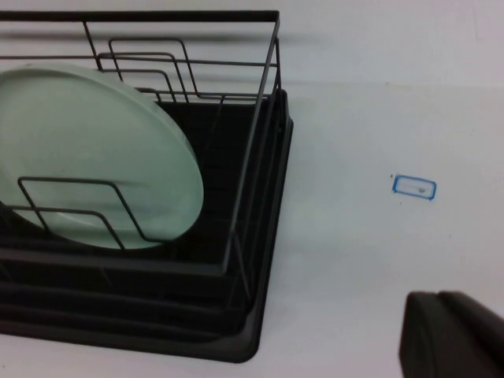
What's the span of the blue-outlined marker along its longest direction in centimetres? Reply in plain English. 3.9 cm or so.
